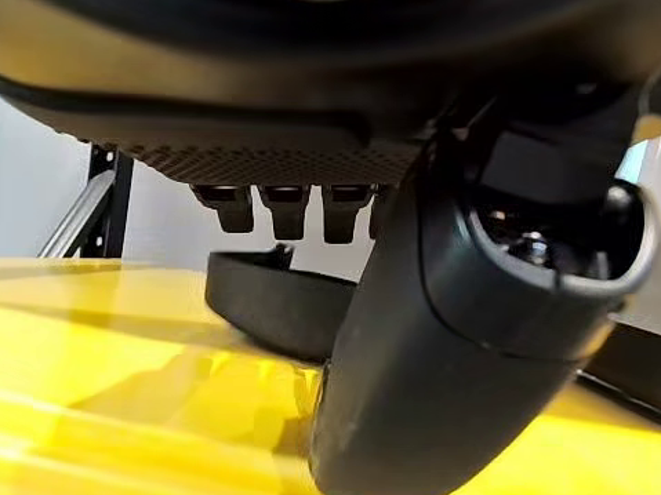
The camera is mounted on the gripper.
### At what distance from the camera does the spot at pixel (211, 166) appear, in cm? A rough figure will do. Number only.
9

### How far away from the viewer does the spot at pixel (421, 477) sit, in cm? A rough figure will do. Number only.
7

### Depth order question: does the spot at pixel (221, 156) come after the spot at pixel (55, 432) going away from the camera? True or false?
false

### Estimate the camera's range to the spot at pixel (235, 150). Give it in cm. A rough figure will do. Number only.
8

